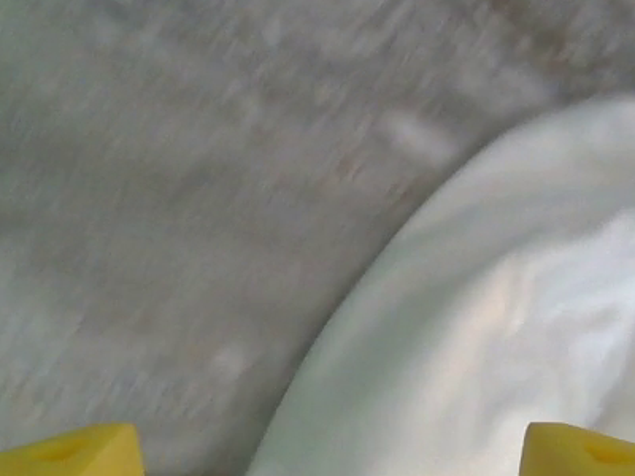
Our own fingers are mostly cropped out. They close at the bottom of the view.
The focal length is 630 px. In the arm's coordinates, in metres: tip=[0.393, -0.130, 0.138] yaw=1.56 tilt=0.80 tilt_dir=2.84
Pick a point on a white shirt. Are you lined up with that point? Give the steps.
White shirt: at (553, 303)
Spot straight below the gripper: (226, 439)
Gap right in the image ~ 0.099 m
Gap up in the image ~ 0.042 m
Image right, in the arm's axes = (cos(yaw), sin(yaw)) = (cos(1.56), sin(1.56)) = (0.011, 1.000)
Image up, in the arm's axes = (-sin(yaw), cos(yaw)) = (-1.000, 0.011)
Move = gap right * image right + gap up * image up = 0.099 * (0.011, 1.000) + 0.042 * (-1.000, 0.011) = (-0.041, 0.099) m
New position = tip + move = (0.393, -0.130) + (-0.041, 0.099) = (0.352, -0.031) m
Distance to move = sqrt((-0.041)**2 + 0.099**2) = 0.107 m
Lined up (within 0.02 m)? 0.107 >= 0.02, so no
